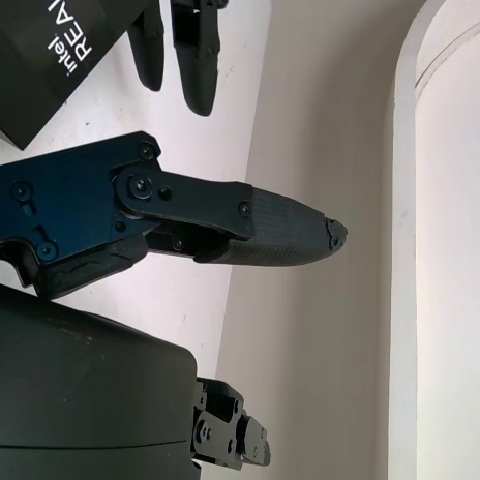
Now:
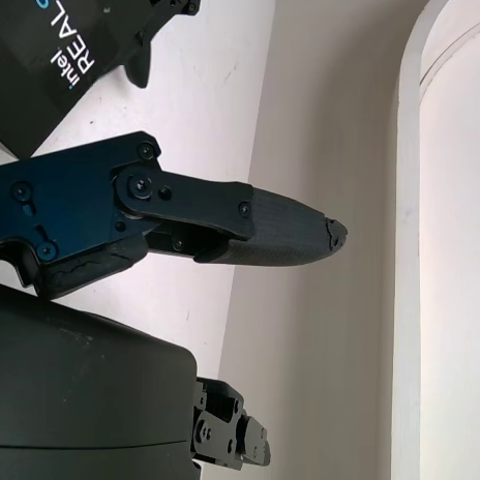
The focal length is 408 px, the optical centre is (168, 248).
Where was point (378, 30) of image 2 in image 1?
[374, 32]
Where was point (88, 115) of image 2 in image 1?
[85, 115]
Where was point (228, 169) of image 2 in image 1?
[225, 169]
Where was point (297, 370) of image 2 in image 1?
[294, 371]
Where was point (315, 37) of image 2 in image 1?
[311, 39]
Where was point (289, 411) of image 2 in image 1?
[286, 412]
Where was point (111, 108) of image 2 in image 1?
[108, 108]
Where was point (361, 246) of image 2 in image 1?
[358, 247]
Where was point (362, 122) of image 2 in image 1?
[359, 124]
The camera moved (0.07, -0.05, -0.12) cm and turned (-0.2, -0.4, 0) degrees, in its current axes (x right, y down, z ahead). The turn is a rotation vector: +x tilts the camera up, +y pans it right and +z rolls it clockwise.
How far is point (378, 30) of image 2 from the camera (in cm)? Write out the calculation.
Same point in image 1: (374, 32)
Lens distortion: small
Without the rotation = (374, 32) rotated by (0.2, 0.4, 0) degrees = (378, 29)
Shift in y = 29 - 30 = -1 px, too small to triangulate
Depth: about 100.4 cm
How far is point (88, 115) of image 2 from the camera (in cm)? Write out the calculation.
Same point in image 1: (85, 115)
Lens distortion: small
Without the rotation = (85, 115) rotated by (0.2, 0.4, 0) degrees = (88, 114)
Shift in y = 114 - 115 = -1 px, too small to triangulate
Depth: about 26.8 cm
